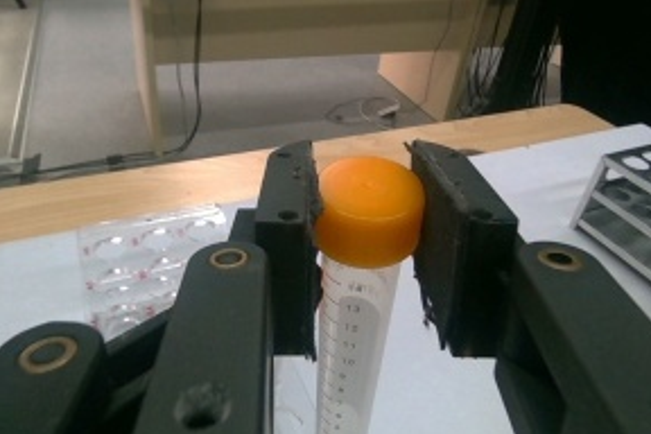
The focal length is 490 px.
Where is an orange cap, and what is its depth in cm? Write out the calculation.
Pixel: (374, 195)
Opposite edges: (322, 212), (421, 212)
Size in pixels = 421 - 322 = 99 px
Real size ≈ 1.9 cm
Depth = focal length * real size / size in pixels = 490 * 1.9 / 99 = 9.4 cm
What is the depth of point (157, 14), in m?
1.398
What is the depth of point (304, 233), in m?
0.077
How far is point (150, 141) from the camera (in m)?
1.724
